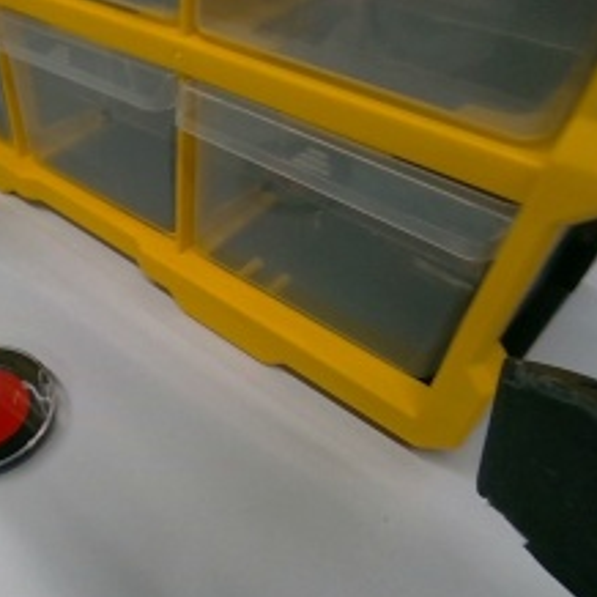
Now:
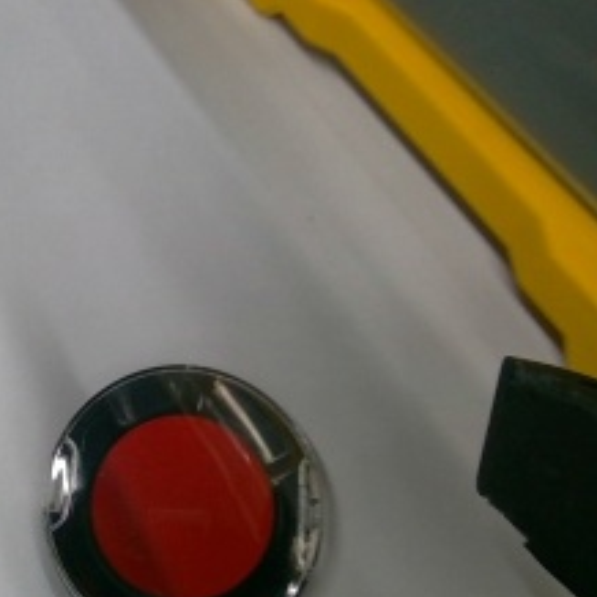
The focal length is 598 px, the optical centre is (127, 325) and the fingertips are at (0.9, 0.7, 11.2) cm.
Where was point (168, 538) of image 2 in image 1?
out of view
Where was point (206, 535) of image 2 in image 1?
out of view
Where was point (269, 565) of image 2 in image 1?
[29, 419]
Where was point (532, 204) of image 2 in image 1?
[130, 233]
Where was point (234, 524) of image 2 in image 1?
[7, 408]
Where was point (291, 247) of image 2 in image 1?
[32, 290]
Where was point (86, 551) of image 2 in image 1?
out of view
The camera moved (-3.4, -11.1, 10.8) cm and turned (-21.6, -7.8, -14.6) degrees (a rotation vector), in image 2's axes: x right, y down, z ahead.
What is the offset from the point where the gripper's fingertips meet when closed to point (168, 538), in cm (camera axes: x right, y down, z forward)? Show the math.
In image 1: out of view, so can't triangulate
Estimated depth: about 13.2 cm
Right of the camera = (x - centre x) * depth / focal length = (168 - 127) * 13.2 / 598 = 0.9 cm
Down from the camera = (y - centre y) * depth / focal length = (538 - 325) * 13.2 / 598 = 4.7 cm
From the fingertips = (right, down, depth) - fingertips = (0.9, 4.7, 13.2) - (0.9, 0.7, 11.2) = (0.0, 4.0, 2.0) cm
Between the fingers? no
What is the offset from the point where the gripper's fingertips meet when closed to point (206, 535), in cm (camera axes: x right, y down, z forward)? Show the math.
In image 1: out of view, so can't triangulate
Estimated depth: about 13.2 cm
Right of the camera = (x - centre x) * depth / focal length = (206 - 127) * 13.2 / 598 = 1.7 cm
Down from the camera = (y - centre y) * depth / focal length = (535 - 325) * 13.2 / 598 = 4.6 cm
From the fingertips = (right, down, depth) - fingertips = (1.7, 4.6, 13.2) - (0.9, 0.7, 11.2) = (0.8, 3.9, 2.0) cm
Between the fingers? no
